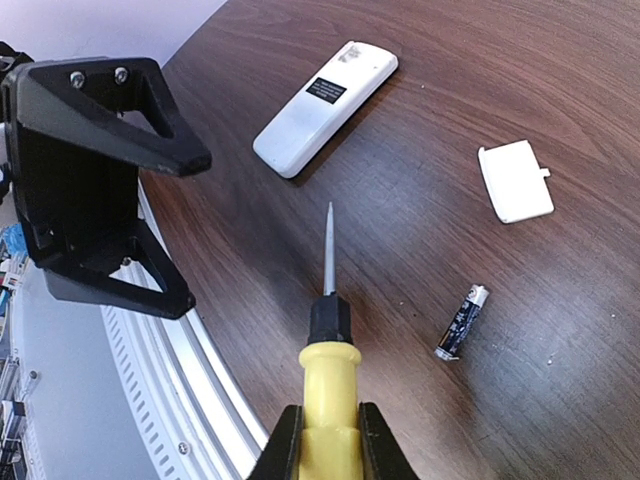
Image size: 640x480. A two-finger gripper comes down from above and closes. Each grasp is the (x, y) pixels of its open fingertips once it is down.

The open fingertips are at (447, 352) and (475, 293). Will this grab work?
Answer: No

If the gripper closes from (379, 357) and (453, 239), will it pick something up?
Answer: No

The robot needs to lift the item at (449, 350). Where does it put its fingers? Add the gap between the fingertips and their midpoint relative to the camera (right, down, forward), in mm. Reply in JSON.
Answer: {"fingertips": [[434, 308], [490, 336]], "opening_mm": 35, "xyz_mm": [72, 44, 165]}

